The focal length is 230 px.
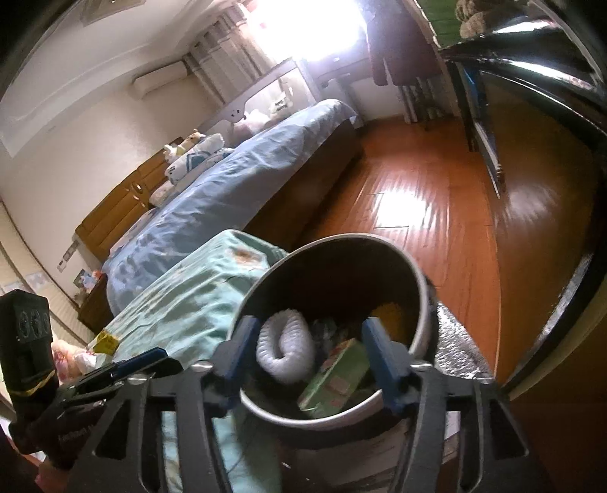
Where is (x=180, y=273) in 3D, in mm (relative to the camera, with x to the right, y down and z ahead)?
(-244, 24, 403)

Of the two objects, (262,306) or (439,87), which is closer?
(262,306)

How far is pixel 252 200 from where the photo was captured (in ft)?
2.87

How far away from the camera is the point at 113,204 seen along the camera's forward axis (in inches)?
71.10

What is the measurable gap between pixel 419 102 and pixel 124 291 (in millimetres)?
2445

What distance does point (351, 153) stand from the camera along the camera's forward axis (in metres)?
1.55

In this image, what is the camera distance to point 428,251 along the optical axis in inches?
31.51

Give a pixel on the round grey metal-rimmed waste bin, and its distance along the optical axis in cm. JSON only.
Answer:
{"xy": [421, 288], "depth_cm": 16.9}

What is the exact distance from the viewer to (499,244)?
0.45 metres

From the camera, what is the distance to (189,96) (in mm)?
2381

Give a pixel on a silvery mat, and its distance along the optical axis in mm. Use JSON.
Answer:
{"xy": [455, 341], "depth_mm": 340}

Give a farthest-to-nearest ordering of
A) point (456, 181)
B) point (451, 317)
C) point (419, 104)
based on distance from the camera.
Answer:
point (419, 104) > point (456, 181) > point (451, 317)

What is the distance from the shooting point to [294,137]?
42.18 inches

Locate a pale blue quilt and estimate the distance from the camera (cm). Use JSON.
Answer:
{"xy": [235, 181], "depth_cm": 81.7}

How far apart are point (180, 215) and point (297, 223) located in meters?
0.58

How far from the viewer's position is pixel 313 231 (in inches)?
48.69

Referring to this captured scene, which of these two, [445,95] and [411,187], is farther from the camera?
[445,95]

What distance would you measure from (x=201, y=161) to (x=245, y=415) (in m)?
1.91

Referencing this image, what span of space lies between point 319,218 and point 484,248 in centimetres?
87.5

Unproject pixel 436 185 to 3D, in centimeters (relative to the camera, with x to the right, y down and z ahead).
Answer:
(66.9, -39.1, 104.1)
